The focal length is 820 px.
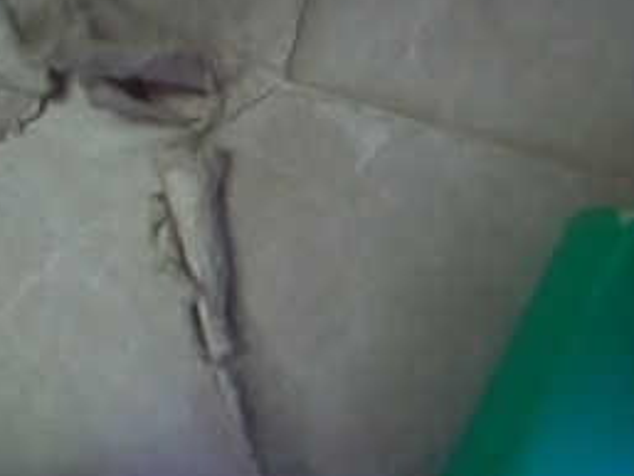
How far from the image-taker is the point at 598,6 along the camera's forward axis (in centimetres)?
7.7

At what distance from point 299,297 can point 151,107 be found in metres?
0.022

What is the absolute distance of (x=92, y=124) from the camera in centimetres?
7.7

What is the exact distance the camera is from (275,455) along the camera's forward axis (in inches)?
2.97

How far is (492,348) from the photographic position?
0.076 metres

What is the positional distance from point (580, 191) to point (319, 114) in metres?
0.026

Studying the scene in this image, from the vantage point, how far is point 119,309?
76 millimetres

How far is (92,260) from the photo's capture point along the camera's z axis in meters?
0.076

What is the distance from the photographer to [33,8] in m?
0.077

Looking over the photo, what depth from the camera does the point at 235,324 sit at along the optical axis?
7.6 cm

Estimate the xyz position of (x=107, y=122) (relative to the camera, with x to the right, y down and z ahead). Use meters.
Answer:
(-0.019, -0.011, 0.077)

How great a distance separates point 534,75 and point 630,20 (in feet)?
0.035

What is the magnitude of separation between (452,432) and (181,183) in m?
0.034

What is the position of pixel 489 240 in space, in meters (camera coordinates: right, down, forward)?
(0.016, 0.000, 0.076)

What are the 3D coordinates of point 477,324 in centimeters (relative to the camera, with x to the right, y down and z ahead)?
(1.5, 0.8, 7.6)

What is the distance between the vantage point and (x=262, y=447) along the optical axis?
75 millimetres
